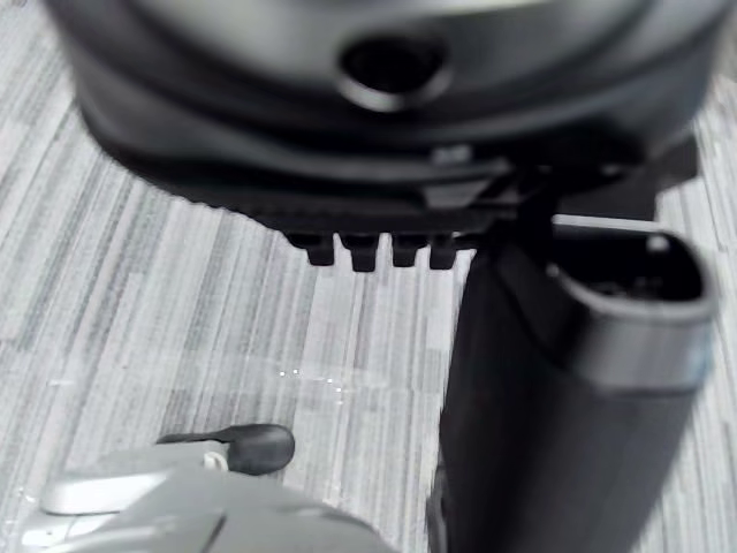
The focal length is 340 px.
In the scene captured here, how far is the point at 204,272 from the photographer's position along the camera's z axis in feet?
1.895

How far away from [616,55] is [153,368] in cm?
64.1

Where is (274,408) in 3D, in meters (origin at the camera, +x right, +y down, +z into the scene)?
(-0.178, 0.179, 0.557)

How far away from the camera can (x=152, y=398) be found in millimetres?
526

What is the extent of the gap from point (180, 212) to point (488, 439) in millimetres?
672

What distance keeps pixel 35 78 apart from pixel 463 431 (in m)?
0.902

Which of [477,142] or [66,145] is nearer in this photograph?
[477,142]

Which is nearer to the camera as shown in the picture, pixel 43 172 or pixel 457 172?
pixel 457 172

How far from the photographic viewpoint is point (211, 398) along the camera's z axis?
21.31 inches

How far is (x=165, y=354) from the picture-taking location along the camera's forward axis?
0.541 meters

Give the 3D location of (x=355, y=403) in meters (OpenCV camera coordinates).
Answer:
(-0.050, 0.181, 0.586)

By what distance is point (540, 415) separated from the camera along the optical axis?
0.045m

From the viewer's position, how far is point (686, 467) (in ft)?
2.418

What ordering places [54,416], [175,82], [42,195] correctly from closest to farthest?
[175,82], [54,416], [42,195]

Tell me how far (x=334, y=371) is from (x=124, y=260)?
0.385 meters

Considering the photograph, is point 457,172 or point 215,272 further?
point 215,272

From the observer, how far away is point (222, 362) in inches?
21.85

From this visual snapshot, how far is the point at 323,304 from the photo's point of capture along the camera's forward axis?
609 millimetres

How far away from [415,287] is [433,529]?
22.82 inches

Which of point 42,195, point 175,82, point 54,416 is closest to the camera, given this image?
point 175,82

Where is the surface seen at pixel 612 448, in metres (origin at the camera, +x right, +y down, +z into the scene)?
(0.028, 0.018, 0.042)

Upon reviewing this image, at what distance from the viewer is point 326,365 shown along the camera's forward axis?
588mm

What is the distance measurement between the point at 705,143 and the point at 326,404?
4.273 ft
